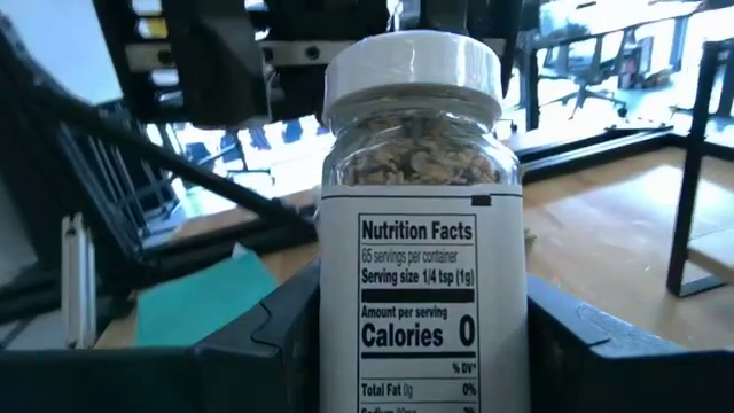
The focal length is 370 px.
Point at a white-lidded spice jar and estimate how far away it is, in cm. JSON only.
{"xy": [424, 308], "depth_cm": 6.8}
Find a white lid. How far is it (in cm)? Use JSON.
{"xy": [411, 56], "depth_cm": 7.5}
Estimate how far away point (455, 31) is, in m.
0.151
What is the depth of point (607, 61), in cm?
295.1
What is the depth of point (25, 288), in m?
0.474
